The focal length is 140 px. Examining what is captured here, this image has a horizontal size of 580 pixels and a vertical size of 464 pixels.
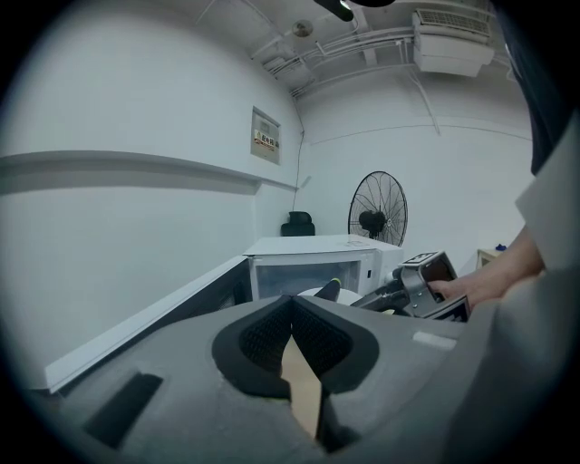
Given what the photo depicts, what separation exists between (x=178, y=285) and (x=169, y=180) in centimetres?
75.2

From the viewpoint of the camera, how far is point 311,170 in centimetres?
180.8

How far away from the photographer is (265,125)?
4.181 feet

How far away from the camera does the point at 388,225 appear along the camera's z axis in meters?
1.002

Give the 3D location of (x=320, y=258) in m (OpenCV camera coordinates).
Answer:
(0.077, 0.072, 0.334)

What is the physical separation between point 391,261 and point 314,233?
4.940ft

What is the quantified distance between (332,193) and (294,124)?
1.148m

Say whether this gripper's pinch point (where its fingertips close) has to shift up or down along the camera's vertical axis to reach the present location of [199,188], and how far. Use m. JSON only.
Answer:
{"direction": "up", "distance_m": 0.369}

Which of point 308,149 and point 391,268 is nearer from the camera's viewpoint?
point 391,268

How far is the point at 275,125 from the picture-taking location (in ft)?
4.589

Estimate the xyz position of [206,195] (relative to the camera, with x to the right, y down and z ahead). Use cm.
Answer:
(-65.7, -27.6, 96.6)

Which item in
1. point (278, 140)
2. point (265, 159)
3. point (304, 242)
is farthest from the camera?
point (278, 140)

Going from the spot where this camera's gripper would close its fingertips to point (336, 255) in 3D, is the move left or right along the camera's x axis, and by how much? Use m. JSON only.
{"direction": "right", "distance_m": 0.112}

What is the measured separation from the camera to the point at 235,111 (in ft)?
3.019

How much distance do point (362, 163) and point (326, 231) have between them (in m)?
0.967

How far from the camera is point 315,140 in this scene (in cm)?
172.2

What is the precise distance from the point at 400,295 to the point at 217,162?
1159 mm

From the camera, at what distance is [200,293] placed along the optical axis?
0.155 m

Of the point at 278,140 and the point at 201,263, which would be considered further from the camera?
the point at 278,140

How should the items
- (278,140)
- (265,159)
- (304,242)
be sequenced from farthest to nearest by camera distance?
(278,140)
(265,159)
(304,242)

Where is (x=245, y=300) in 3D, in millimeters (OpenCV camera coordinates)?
(-104, 166, 293)

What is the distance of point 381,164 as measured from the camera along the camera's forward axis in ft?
4.349

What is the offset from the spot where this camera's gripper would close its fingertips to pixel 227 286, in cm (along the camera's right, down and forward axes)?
(-11.9, 4.8, 11.1)

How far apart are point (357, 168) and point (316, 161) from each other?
1.829 ft

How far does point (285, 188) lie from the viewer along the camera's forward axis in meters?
1.661

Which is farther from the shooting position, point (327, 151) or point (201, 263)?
point (327, 151)

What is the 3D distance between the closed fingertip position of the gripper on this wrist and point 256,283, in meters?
0.262
